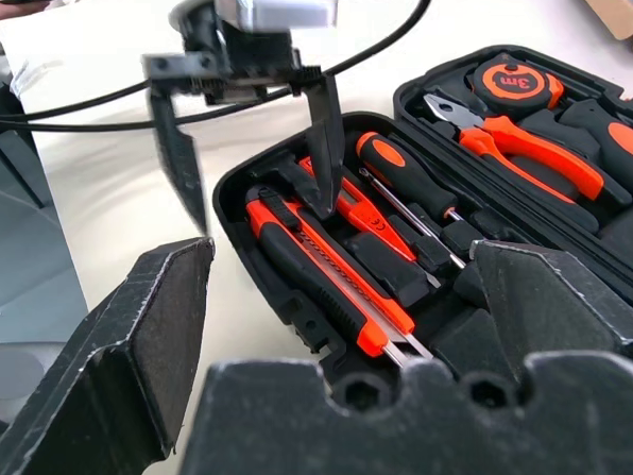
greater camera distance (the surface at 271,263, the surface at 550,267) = surface at 271,263
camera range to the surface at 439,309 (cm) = 22.0
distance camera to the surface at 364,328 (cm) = 19.8
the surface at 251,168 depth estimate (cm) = 27.2
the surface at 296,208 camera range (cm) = 25.7
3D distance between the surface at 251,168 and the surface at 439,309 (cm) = 14.4
